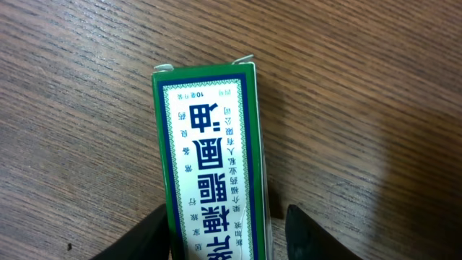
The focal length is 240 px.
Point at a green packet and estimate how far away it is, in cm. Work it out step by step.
Pixel: (206, 97)
Edges: (162, 166), (263, 156)
Apparent size = √((263 − 162)² + (166 − 156)²) = 101 px
Physical size ≈ 3.2 cm
Depth = focal length × physical size ÷ apparent size = 240 × 3.2 ÷ 101 = 7.6 cm
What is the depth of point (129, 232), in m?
0.068
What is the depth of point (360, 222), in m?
0.102
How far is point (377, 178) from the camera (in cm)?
10.1
